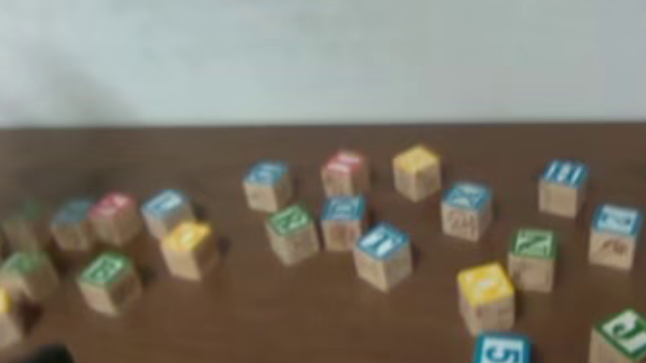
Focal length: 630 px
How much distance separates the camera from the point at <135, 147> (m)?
0.694 m.
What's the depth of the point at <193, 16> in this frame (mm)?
642 mm.
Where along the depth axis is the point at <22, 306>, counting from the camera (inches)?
20.2 in.
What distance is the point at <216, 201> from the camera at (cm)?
58.3 cm.
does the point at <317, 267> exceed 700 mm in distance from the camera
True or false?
False.
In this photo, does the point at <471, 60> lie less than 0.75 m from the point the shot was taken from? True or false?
True.
